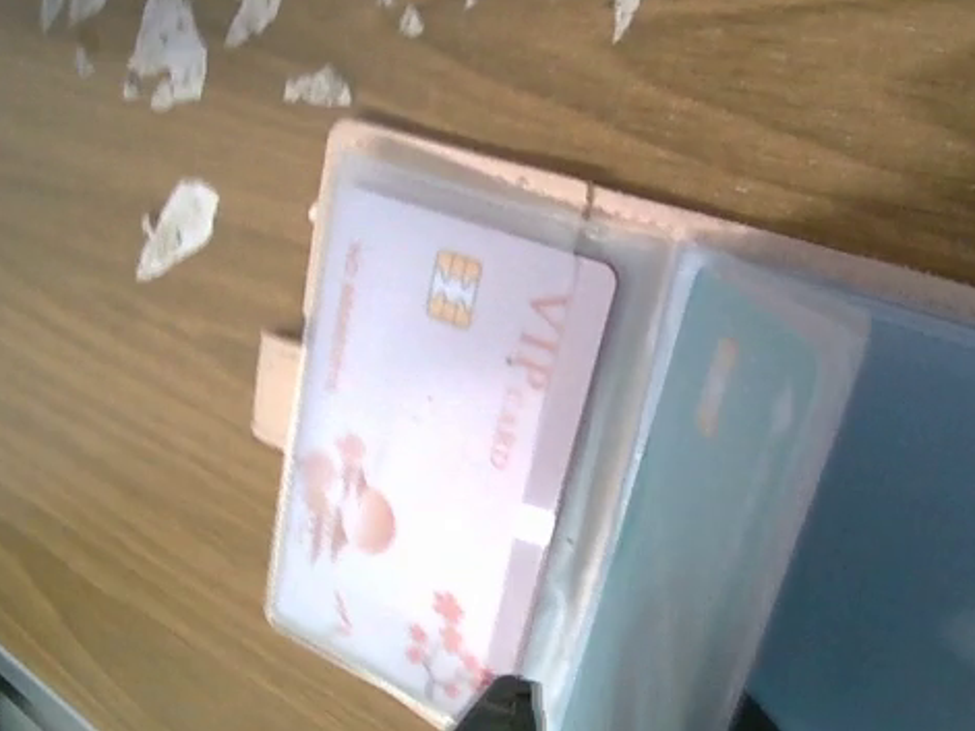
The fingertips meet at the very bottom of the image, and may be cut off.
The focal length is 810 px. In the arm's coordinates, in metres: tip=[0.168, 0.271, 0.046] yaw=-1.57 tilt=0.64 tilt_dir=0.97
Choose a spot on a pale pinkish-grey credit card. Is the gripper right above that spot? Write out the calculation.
Pale pinkish-grey credit card: pixel (452, 332)
Going straight down, the gripper lands at: (735, 627)
Gap right in the picture: about -0.047 m
Gap up in the picture: about 0.047 m
Picture right, in the arm's axes = (cos(yaw), sin(yaw)) = (cos(-1.57), sin(-1.57)) = (0.001, -1.000)
Picture up, in the arm's axes = (-sin(yaw), cos(yaw)) = (1.000, 0.001)
Move = gap right * picture right + gap up * picture up = -0.047 * (0.001, -1.000) + 0.047 * (1.000, 0.001) = (0.047, 0.047) m
Goal = tip + move = (0.168, 0.271) + (0.047, 0.047) = (0.215, 0.318) m
Distance to move = sqrt(0.047^2 + 0.047^2) = 0.066 m
Lined up (within 0.02 m)? 0.066 >= 0.02, so no
